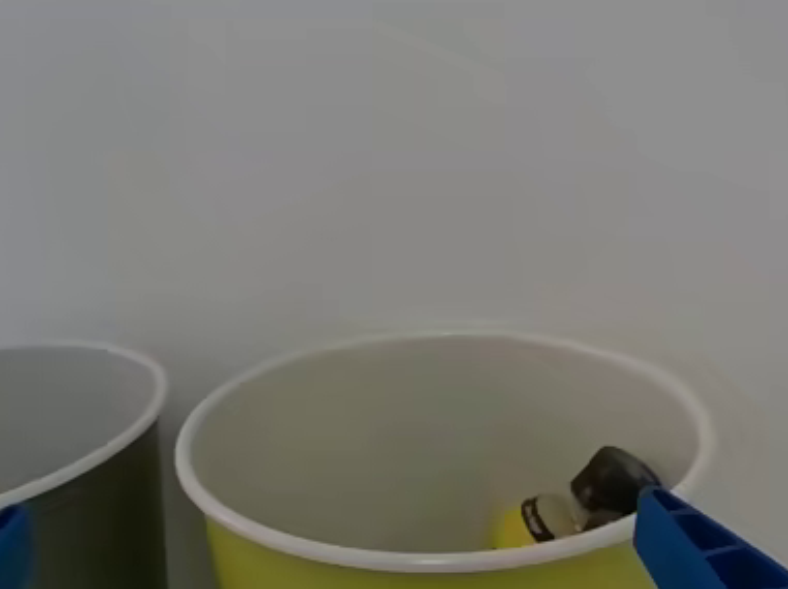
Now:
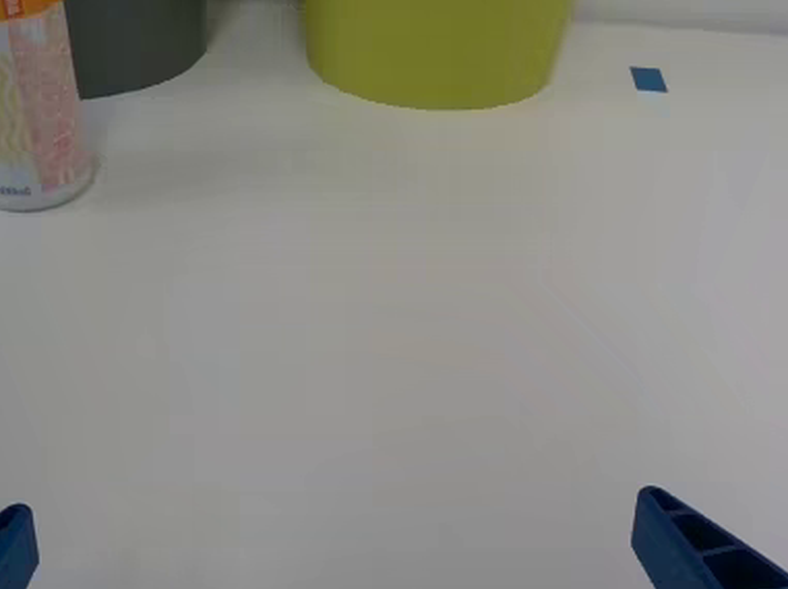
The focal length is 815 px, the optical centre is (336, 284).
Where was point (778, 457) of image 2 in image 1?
out of view
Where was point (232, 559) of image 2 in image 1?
out of view
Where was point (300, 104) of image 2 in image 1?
out of view
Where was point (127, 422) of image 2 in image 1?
out of view
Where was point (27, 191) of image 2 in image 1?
out of view
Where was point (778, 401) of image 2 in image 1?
out of view
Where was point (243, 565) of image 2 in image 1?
out of view
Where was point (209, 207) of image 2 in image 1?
out of view
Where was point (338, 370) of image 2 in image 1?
out of view
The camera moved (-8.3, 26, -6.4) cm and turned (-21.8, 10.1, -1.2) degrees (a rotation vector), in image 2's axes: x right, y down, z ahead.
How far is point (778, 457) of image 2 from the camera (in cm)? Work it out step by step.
Match in image 1: out of view, so can't triangulate
Estimated depth: about 26.3 cm
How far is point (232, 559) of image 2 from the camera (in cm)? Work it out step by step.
Match in image 1: out of view, so can't triangulate
Estimated depth: about 22.8 cm
